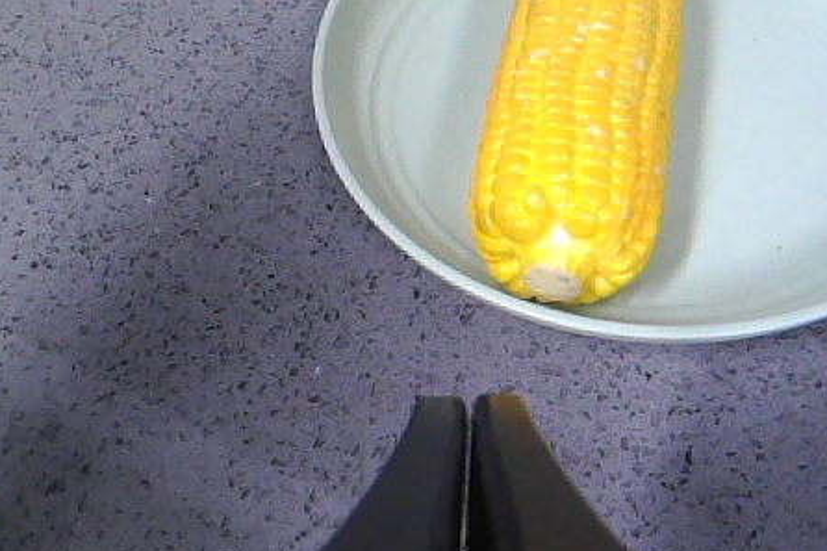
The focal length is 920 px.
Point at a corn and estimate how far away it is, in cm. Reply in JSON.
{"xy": [568, 193], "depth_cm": 21.2}
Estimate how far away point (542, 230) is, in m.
0.214
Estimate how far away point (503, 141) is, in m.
0.223
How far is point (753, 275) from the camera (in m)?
0.236
